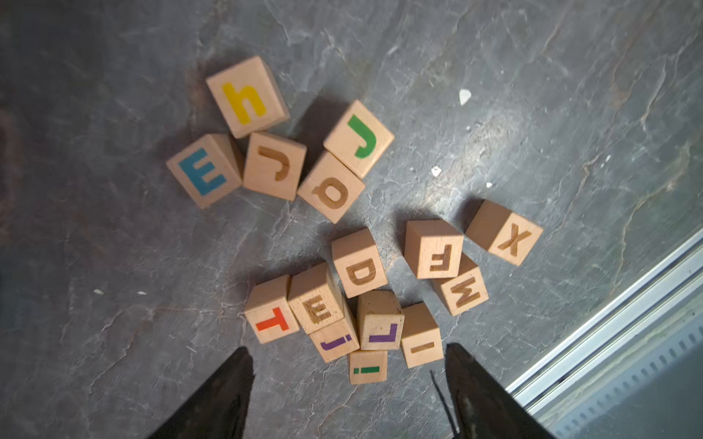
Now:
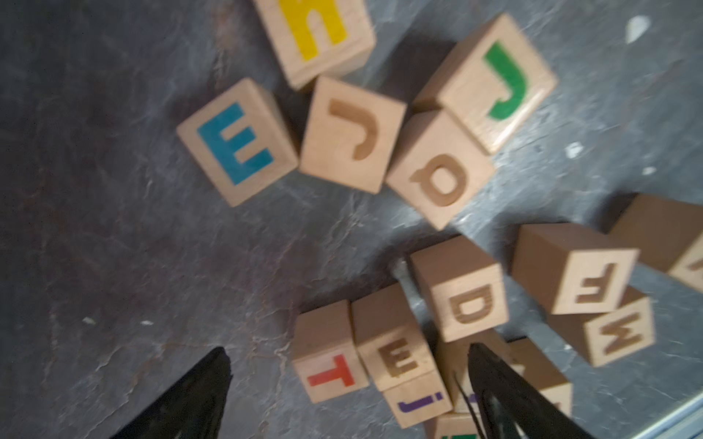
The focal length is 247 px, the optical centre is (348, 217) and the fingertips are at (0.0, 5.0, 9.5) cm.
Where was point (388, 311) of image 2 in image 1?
[312, 279]
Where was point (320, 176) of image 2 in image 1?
[256, 190]
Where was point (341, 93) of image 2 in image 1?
[265, 143]
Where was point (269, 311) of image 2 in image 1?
[233, 283]
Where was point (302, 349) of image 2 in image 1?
[252, 305]
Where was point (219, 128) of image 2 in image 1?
[192, 162]
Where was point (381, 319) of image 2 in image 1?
[307, 284]
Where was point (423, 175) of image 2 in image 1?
[320, 190]
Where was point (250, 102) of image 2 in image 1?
[211, 148]
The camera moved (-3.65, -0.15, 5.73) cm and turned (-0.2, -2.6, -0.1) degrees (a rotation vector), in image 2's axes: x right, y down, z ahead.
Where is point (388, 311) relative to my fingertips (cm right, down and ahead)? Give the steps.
In image 1: (312, 279)
Lens distortion: small
With the camera's turn undone = (312, 279) rotated by (0.2, 2.6, 0.1) degrees = (323, 278)
Parallax in x = 323 - 388 = -65 px
Pixels from centre = 323 - 348 = -25 px
Depth = (focal length * move right - pixels from centre * move ahead) / parallax = (247 * (-3.65) - (-25) * 5.73) / (-65) = (-901.55 - (-143.25)) / (-65) = -758.3 / (-65) = 11.7 cm
Right of the camera ~ 1.9 cm
Down from the camera ~ 4.1 cm
Offset = (right, down, depth) - fingertips = (1.9, 4.1, 11.7) - (0.0, 5.0, 9.5) = (1.9, -0.9, 2.2) cm
Between the fingers? no
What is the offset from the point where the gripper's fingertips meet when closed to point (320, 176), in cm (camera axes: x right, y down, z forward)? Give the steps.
In image 1: (256, 190)
Lens distortion: small
With the camera's turn undone = (256, 190) rotated by (0.2, 2.6, 0.1) degrees = (269, 189)
Parallax in x = 269 - 320 = -51 px
Pixels from centre = 269 - 348 = -79 px
Depth = (focal length * move right - pixels from centre * move ahead) / parallax = (247 * (-3.65) - (-79) * 5.73) / (-51) = (-901.55 - (-452.67)) / (-51) = -448.88 / (-51) = 8.8 cm
Right of the camera = (x - centre x) * depth / focal length = (320 - 348) * 8.8 / 247 = -1.0 cm
Down from the camera = (y - centre y) * depth / focal length = (176 - 217) * 8.8 / 247 = -1.5 cm
Offset = (right, down, depth) - fingertips = (-1.0, -1.5, 8.8) - (0.0, 5.0, 9.5) = (-1.0, -6.5, -0.7) cm
Between the fingers? no
